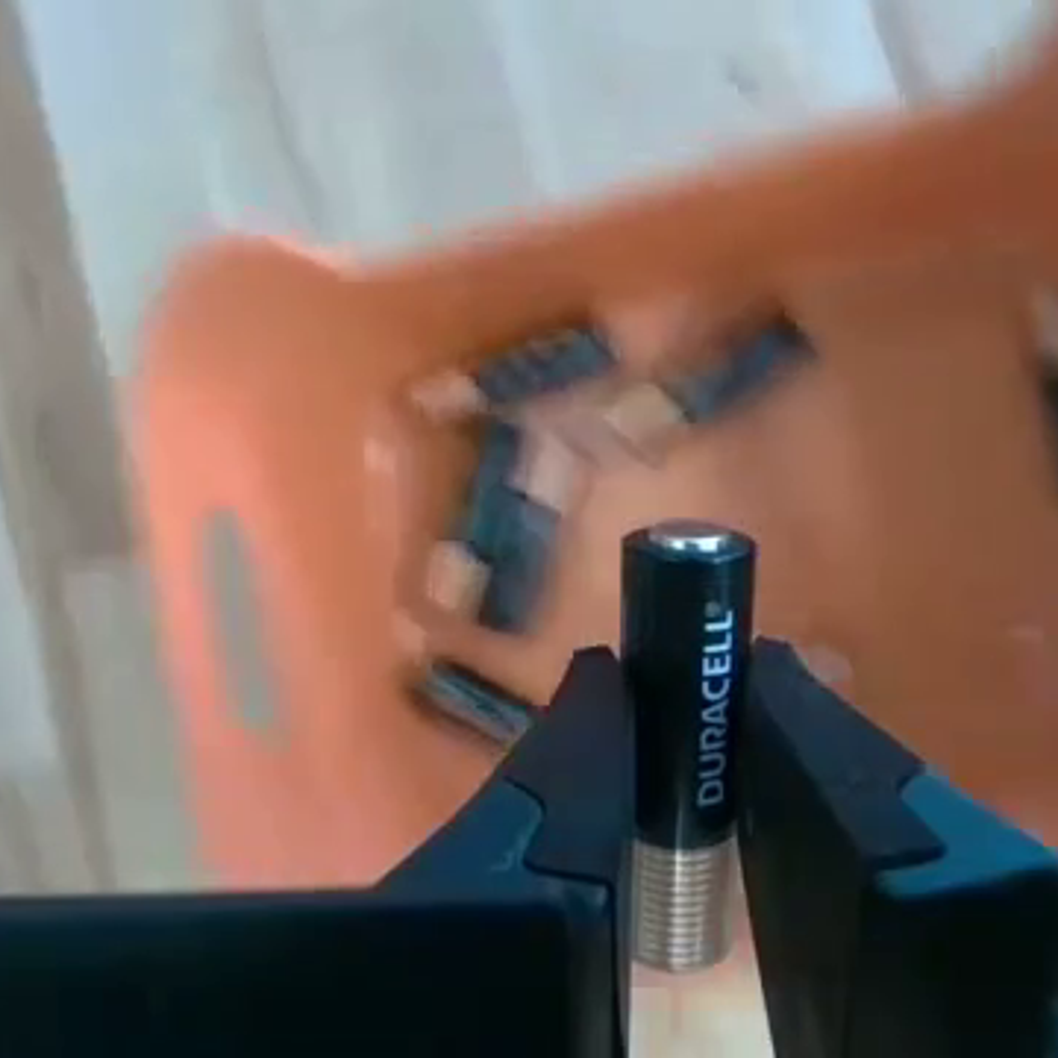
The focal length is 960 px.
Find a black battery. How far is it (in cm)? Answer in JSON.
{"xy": [686, 662], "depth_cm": 8.7}
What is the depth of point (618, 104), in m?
0.240
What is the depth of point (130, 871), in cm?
26.2
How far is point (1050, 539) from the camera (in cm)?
21.4
